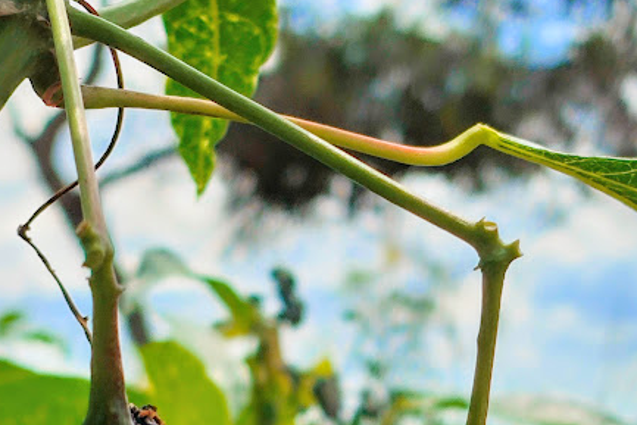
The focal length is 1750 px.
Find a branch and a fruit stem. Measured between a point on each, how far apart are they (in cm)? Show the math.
Branch: pixel (283, 130), depth ~ 12.4 cm
Fruit stem: pixel (93, 240), depth ~ 11.3 cm
Gap across the image ~ 1.5 cm
Depth gap = 12.4 - 11.3 = 1.1 cm
Total distance = sqrt(gap across the image**2 + depth gap**2) = sqrt(1.5**2 + 1.1**2) = 1.9 cm
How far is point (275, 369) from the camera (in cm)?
30.0
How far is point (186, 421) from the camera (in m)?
0.244
